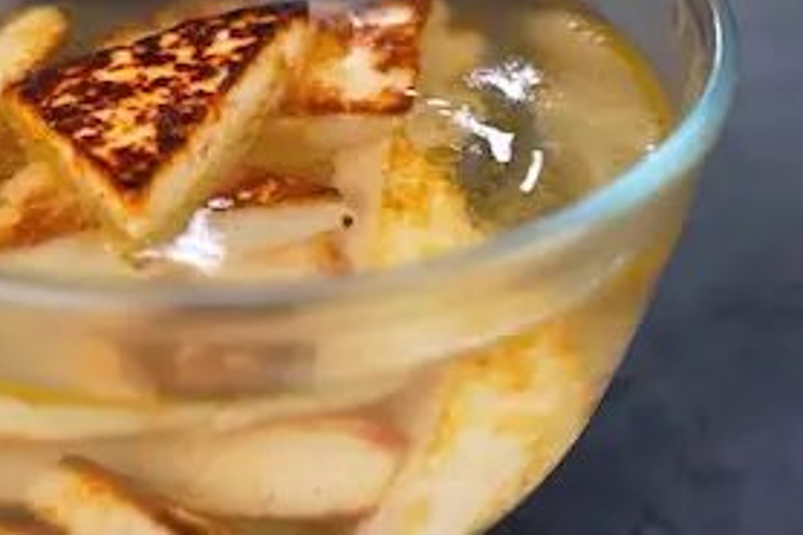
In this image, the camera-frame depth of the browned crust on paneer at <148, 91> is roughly 53 cm.
